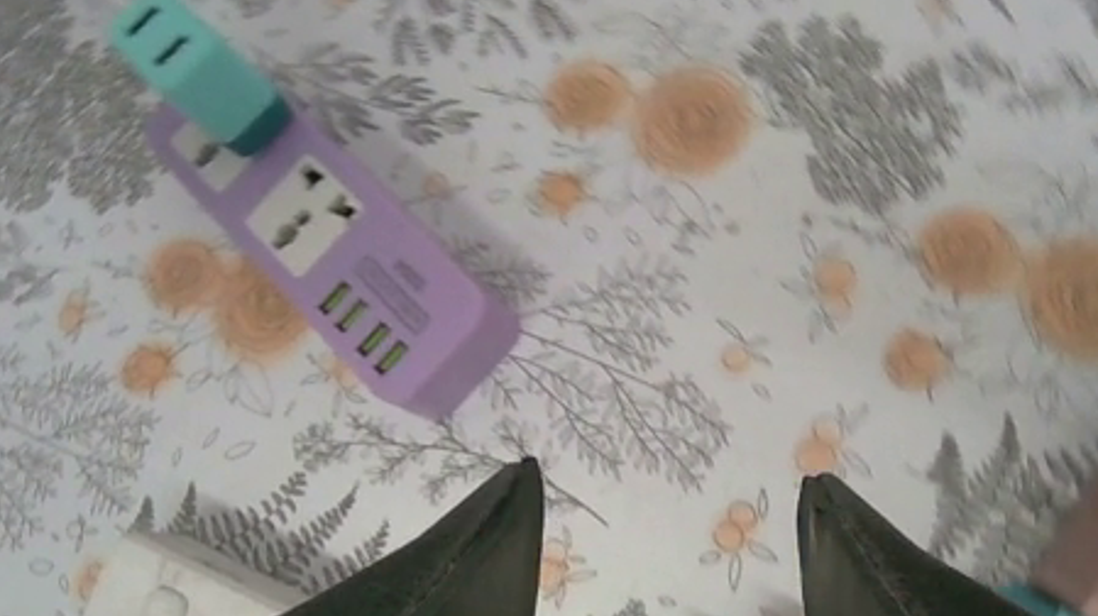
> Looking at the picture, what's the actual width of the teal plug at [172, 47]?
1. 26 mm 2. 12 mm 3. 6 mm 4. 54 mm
1. 26 mm
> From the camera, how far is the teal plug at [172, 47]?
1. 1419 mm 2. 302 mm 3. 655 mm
2. 302 mm
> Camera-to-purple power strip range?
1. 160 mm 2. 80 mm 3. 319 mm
3. 319 mm
